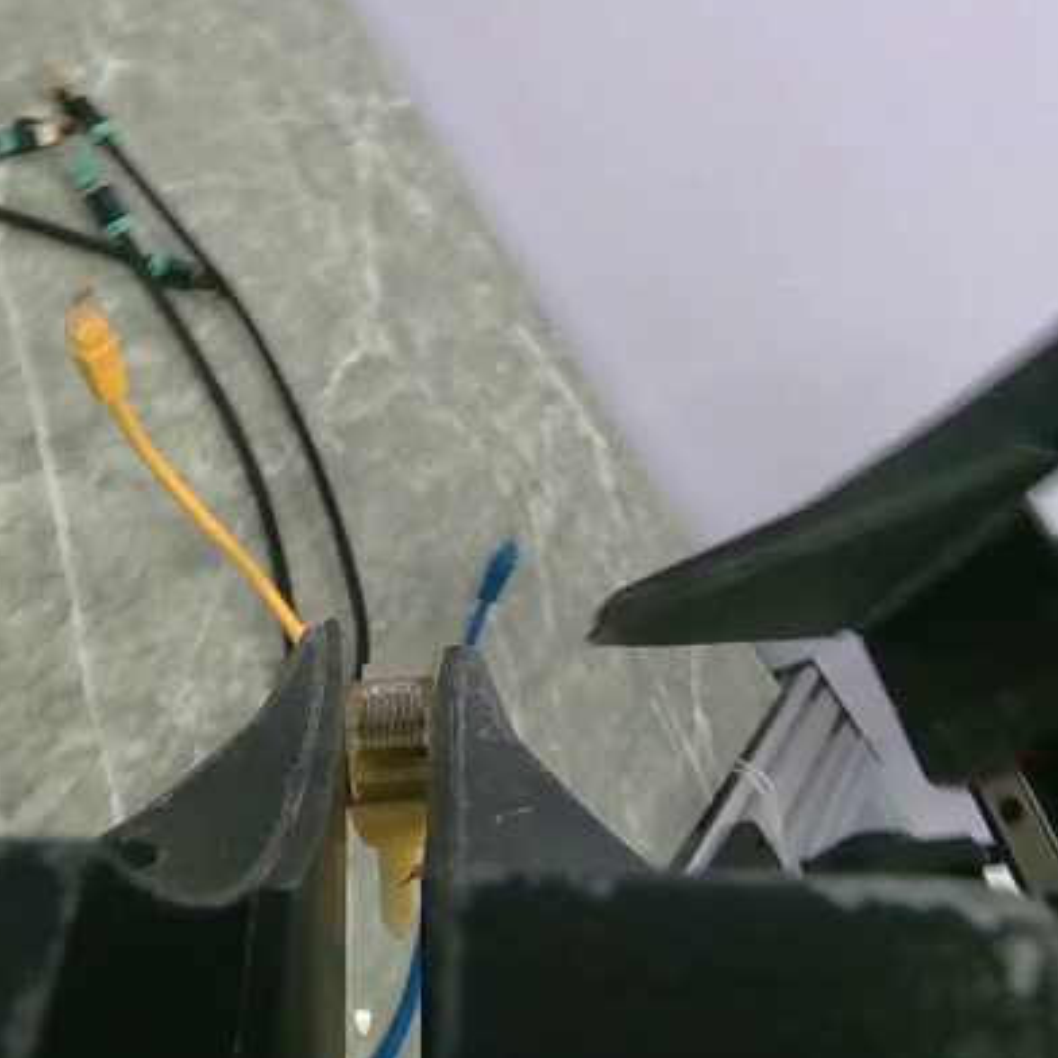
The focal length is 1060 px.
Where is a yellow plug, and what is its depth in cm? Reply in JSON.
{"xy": [95, 352], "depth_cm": 44.2}
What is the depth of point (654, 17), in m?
0.672
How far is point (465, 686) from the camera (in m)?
0.122
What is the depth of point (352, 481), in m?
0.521
